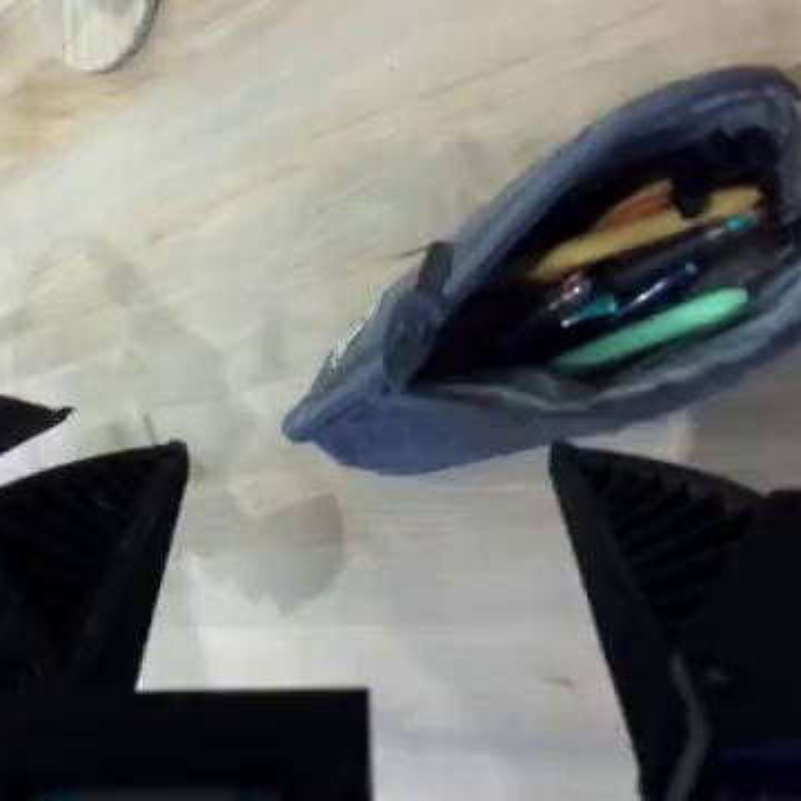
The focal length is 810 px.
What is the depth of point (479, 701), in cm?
40.6
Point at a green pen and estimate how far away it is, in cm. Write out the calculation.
Pixel: (670, 330)
Edge pixels: (555, 366), (749, 295)
Apparent size = √((749 − 555)² + (366 − 295)²) = 207 px
True size ≈ 7.0 cm
Depth = focal length × true size ÷ apparent size = 810 × 7.0 ÷ 207 = 27.4 cm
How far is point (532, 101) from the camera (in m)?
0.343
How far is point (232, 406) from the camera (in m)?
0.466
